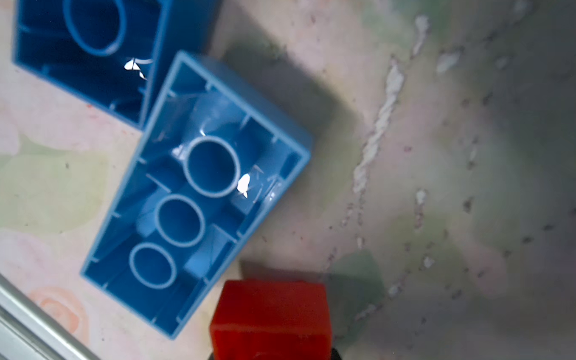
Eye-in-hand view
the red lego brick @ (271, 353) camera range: 0.075 m
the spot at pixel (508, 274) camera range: 0.086 m
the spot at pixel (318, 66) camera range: 0.075 m
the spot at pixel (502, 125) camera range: 0.075 m
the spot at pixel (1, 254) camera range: 0.105 m
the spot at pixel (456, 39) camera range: 0.070 m
